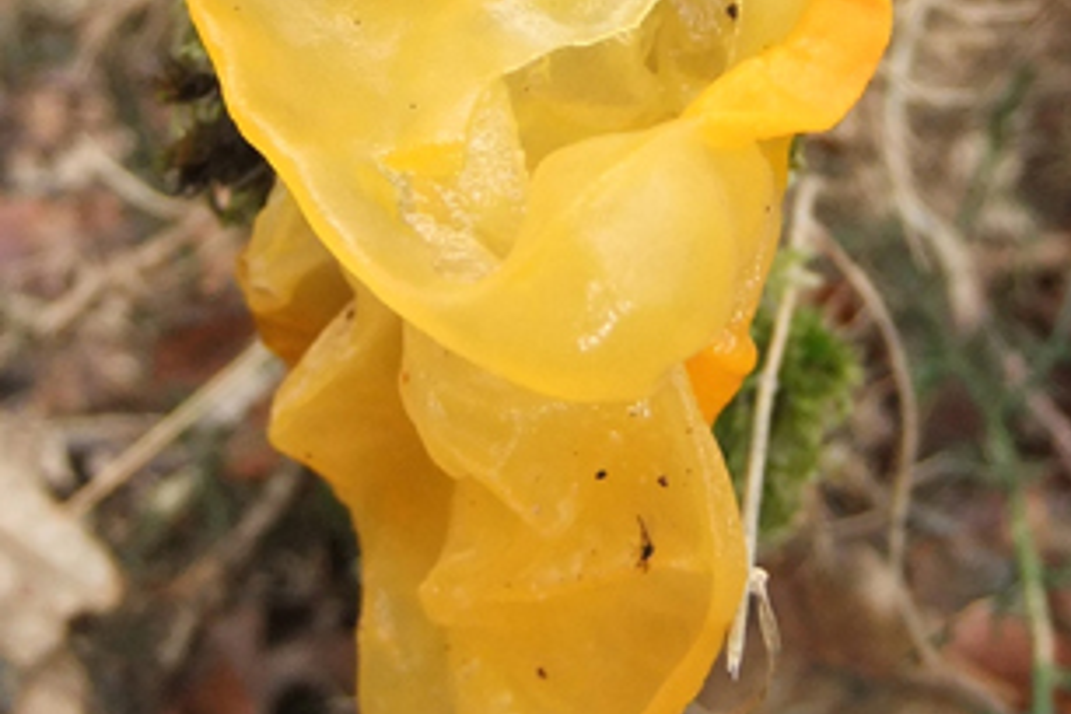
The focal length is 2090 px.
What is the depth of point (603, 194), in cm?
8.6
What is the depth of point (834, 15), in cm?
8.8
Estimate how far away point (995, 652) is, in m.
0.14
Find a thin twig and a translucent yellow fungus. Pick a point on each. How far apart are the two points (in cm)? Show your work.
Thin twig: at (768, 411), depth ≈ 10.7 cm
Translucent yellow fungus: at (579, 141), depth ≈ 9.2 cm
Offset across the image ≈ 1.7 cm
Depth offset = 10.7 − 9.2 = 1.5 cm
Straight-line distance = √(offset across the image² + depth offset²) = √(1.7² + 1.5²) = 2.3 cm
